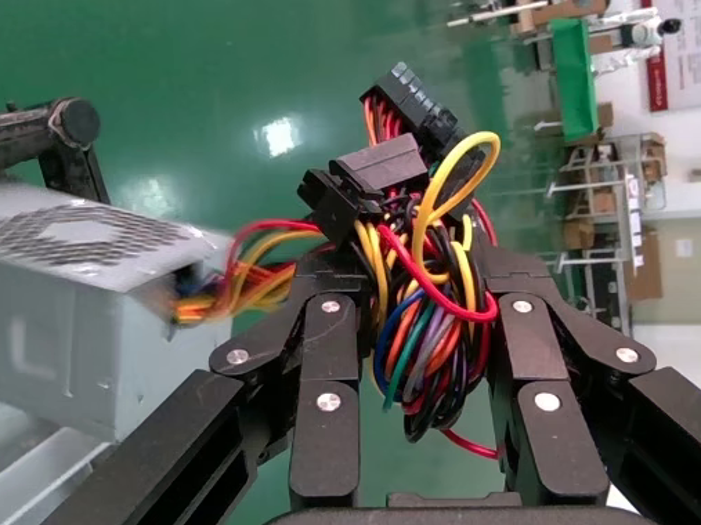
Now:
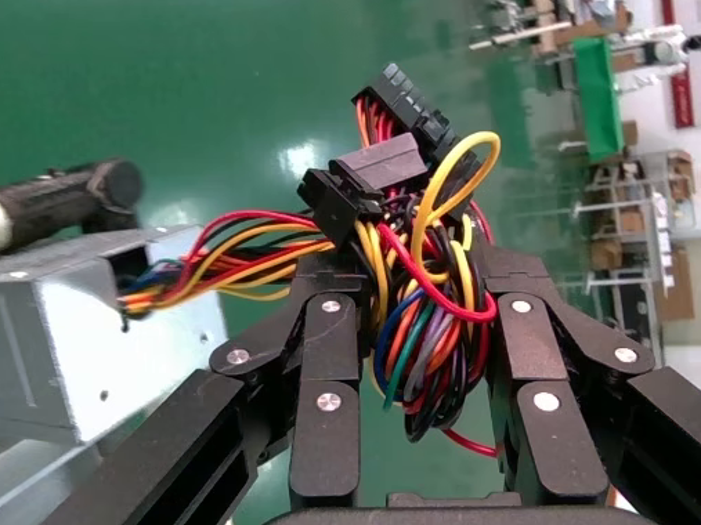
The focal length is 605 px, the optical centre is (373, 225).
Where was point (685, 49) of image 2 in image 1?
[660, 32]
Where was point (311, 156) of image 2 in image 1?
[288, 131]
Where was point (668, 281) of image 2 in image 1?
[638, 260]
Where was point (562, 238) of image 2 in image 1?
[536, 218]
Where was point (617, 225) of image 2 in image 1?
[590, 206]
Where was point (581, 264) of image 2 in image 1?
[554, 244]
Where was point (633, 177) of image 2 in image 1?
[607, 158]
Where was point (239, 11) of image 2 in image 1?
out of view
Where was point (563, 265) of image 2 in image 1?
[537, 245]
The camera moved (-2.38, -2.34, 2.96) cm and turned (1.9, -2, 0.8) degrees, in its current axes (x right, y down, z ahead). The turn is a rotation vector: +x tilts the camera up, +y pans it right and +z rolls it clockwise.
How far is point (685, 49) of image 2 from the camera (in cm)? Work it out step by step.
In image 1: (660, 32)
Lens distortion: small
Corrected for the turn = (660, 32) rotated by (-1.9, 2, -0.8) degrees = (681, 47)
Parallax in x = 681 - 685 = -4 px, too small to triangulate
Estimated depth ~ 511.3 cm
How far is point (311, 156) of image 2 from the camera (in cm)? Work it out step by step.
In image 1: (288, 131)
Lens distortion: small
Corrected for the turn = (288, 131) rotated by (-1.9, 2, -0.8) degrees = (309, 153)
Parallax in y = 153 - 156 = -3 px, too small to triangulate
Estimated depth ~ 206.3 cm
